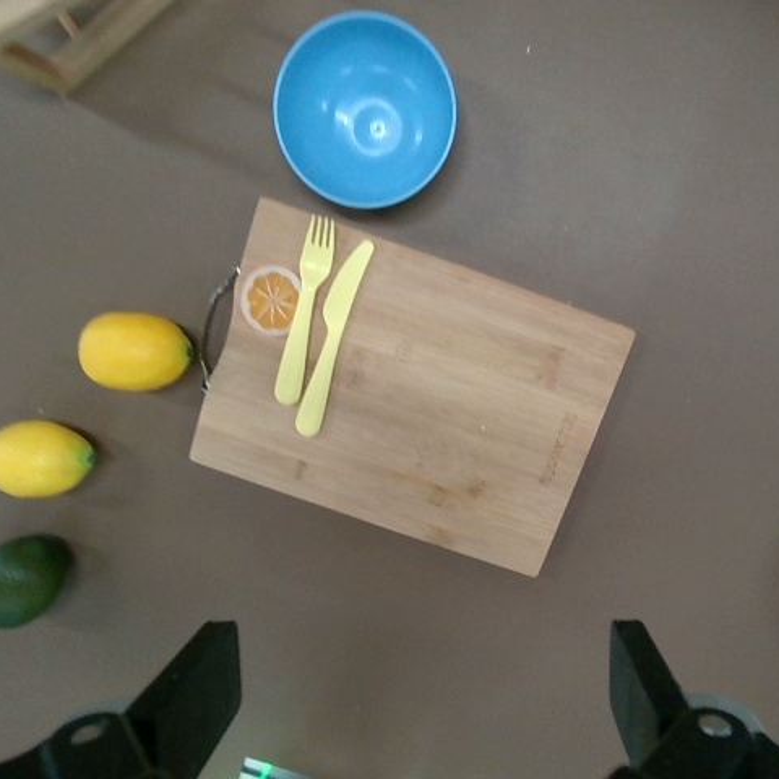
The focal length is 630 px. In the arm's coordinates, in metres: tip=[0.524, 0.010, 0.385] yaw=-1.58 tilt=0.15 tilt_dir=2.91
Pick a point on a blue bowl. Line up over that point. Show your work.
Blue bowl: at (365, 101)
Where the gripper would land: (468, 367)
Offset right in the image ≈ -0.076 m
Offset up in the image ≈ 0.211 m
Image right, in the arm's axes = (cos(yaw), sin(yaw)) = (cos(-1.58), sin(-1.58)) = (-0.009, -1.000)
Image up, in the arm's axes = (-sin(yaw), cos(yaw)) = (1.000, -0.009)
Move = offset right · image right + offset up · image up = -0.076 · (-0.009, -1.000) + 0.211 · (1.000, -0.009) = (0.212, 0.074) m
New position = tip + move = (0.524, 0.010) + (0.212, 0.074) = (0.736, 0.084) m
Distance to move = √(0.212² + 0.074²) = 0.225 m
Lined up to begin with (within 0.02 m)? 0.225 ≥ 0.02, so no
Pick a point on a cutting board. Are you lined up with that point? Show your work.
Cutting board: at (473, 385)
Where the gripper would land: (468, 367)
Offset right in the image ≈ 0.004 m
Offset up in the image ≈ -0.016 m
Image right, in the arm's axes = (cos(yaw), sin(yaw)) = (cos(-1.58), sin(-1.58)) = (-0.009, -1.000)
Image up, in the arm's axes = (-sin(yaw), cos(yaw)) = (1.000, -0.009)
Move = offset right · image right + offset up · image up = 0.004 · (-0.009, -1.000) + (-0.016) · (1.000, -0.009) = (-0.016, -0.004) m
New position = tip + move = (0.524, 0.010) + (-0.016, -0.004) = (0.508, 0.006) m
Distance to move = √((-0.016)² + (-0.004)²) = 0.016 m
Lined up (within 0.02 m)? 0.016 < 0.02, so yes
